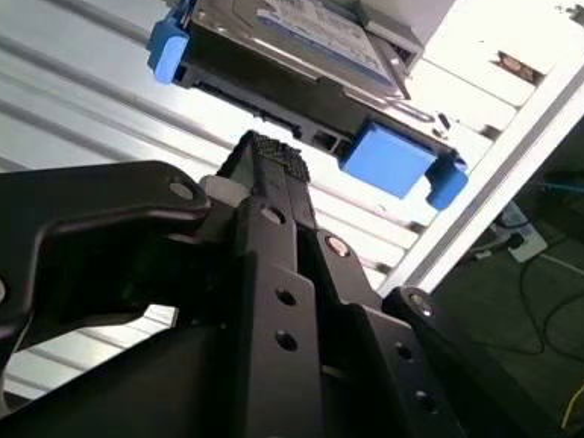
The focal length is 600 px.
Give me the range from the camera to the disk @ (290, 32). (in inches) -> 9 inches
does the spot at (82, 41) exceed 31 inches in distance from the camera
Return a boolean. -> false
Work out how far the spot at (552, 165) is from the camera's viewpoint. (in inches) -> 52 inches
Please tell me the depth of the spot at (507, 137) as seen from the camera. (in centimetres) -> 39 centimetres
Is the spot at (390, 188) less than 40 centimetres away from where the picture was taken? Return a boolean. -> true
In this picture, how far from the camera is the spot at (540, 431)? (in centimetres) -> 10 centimetres
